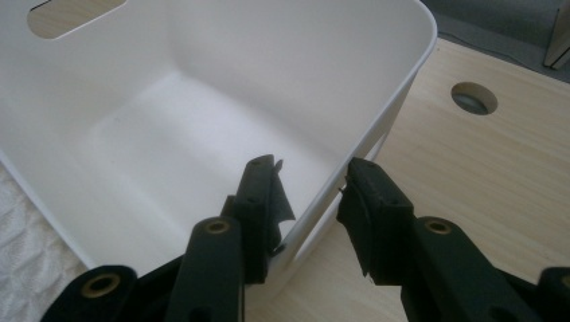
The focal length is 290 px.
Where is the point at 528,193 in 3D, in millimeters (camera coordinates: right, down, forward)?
(219, 30, 259)

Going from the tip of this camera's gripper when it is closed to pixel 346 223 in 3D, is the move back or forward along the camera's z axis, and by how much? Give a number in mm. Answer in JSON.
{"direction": "back", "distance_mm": 19}

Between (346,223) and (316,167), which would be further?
(316,167)

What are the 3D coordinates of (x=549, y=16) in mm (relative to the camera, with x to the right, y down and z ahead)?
(1330, -726, 1464)

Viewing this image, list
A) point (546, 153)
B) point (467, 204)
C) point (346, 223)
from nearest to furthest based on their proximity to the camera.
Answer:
point (346, 223)
point (467, 204)
point (546, 153)

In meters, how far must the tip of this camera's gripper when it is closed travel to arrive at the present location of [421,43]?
0.123

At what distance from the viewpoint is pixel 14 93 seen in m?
0.232

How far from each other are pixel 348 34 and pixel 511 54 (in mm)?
1510

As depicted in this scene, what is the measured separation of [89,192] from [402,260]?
24.7cm

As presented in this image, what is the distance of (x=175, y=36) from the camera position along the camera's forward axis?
0.309 metres

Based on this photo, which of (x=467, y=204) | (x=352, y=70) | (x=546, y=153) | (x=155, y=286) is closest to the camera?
(x=155, y=286)

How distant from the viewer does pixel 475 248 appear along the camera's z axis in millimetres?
61

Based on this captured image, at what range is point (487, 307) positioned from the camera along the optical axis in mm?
47

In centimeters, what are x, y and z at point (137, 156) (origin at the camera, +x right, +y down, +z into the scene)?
(-13.5, -0.4, 26.8)

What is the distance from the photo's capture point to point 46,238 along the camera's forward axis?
23.2 cm

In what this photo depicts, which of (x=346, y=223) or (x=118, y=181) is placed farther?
(x=118, y=181)

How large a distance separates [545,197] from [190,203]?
31.1cm

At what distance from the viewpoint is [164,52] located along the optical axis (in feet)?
1.025

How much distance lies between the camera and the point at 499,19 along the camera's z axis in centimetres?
143.8

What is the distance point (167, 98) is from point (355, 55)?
196mm

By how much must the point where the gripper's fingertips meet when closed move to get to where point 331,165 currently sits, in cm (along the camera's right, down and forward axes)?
(3.3, -0.2, 15.1)

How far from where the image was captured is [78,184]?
235 mm

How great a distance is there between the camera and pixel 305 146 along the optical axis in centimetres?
27.4

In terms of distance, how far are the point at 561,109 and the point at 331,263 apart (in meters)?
0.306

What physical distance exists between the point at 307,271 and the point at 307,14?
0.197 metres

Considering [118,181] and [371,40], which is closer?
[371,40]

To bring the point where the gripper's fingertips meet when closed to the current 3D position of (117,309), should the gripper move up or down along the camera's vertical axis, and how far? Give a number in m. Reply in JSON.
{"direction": "down", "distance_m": 0.019}
